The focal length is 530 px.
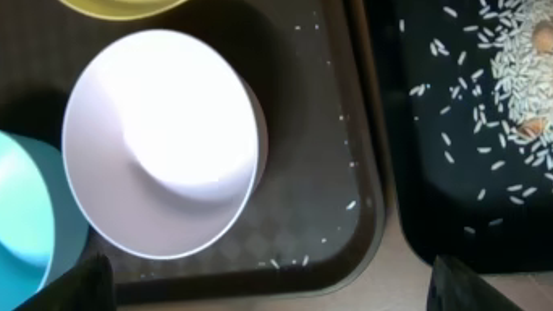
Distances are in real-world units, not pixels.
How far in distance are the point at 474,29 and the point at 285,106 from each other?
10.6 centimetres

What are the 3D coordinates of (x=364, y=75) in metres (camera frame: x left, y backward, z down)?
(-0.047, -0.278, -0.043)

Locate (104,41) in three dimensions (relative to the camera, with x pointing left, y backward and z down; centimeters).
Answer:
(11.2, -33.4, -7.4)

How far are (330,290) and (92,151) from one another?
0.158 metres

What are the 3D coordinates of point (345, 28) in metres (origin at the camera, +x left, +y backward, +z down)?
(-0.037, -0.277, -0.068)

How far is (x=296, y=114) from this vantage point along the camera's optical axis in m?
0.292

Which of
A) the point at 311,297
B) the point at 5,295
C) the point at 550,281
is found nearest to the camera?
the point at 550,281

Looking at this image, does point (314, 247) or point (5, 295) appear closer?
point (314, 247)

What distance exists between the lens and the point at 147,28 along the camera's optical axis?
12.71 inches

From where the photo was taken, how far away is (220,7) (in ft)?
0.995

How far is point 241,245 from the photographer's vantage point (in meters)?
0.310

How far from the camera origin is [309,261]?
0.297m

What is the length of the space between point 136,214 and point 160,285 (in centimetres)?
5.2

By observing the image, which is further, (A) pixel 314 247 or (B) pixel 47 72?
(B) pixel 47 72

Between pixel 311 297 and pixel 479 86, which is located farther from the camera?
pixel 311 297

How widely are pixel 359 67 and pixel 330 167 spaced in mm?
56

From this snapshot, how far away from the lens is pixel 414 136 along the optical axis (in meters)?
0.272

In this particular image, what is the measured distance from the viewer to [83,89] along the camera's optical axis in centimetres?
29.6

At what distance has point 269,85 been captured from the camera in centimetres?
29.6

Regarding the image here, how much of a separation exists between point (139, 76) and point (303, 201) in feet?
0.389

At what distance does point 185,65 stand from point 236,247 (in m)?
0.109

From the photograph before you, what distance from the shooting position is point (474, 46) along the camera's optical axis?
0.847ft

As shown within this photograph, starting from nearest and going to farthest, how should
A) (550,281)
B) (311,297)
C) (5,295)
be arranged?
1. (550,281)
2. (311,297)
3. (5,295)
